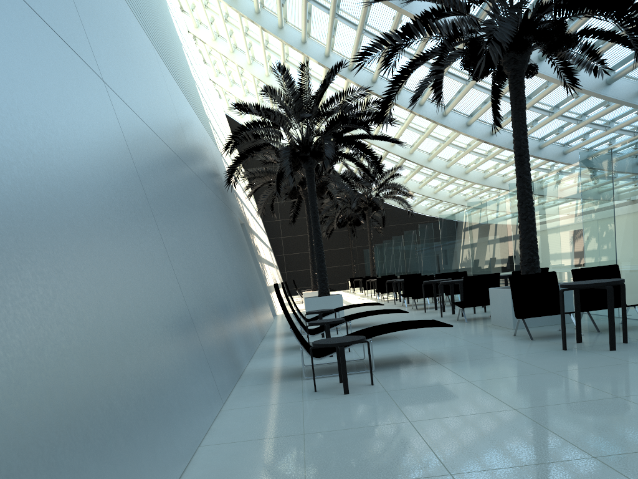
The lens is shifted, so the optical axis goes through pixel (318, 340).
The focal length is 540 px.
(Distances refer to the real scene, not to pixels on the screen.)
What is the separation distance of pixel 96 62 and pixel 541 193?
28.9 ft

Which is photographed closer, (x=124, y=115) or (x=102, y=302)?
(x=102, y=302)

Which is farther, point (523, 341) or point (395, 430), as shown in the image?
point (523, 341)

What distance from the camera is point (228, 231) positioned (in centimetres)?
1199

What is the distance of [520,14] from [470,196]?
2358 cm

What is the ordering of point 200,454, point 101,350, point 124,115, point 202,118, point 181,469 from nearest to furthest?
1. point 101,350
2. point 181,469
3. point 200,454
4. point 124,115
5. point 202,118

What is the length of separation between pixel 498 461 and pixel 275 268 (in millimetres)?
31593

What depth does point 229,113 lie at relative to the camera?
37.2m

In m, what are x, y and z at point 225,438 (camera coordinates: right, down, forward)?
(-0.74, 0.77, 4.29)

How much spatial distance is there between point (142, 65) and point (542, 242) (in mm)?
8083

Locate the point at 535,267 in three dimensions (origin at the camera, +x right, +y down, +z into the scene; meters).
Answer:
(3.60, -1.21, 9.03)

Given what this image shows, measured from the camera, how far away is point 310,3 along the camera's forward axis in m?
16.7

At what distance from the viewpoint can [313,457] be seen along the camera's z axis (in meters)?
3.60

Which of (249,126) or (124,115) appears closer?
(124,115)

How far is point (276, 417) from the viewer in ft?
15.6

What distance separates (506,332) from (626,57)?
384 inches

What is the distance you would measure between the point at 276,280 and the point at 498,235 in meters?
16.0

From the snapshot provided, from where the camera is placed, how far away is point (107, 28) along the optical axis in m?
6.16

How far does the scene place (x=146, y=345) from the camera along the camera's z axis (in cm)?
370

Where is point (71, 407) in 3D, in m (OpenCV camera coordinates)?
(-1.09, 0.29, 2.40)

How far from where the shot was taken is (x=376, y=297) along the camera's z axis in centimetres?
2234

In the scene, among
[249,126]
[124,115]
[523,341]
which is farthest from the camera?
[249,126]

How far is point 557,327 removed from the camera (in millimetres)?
8369
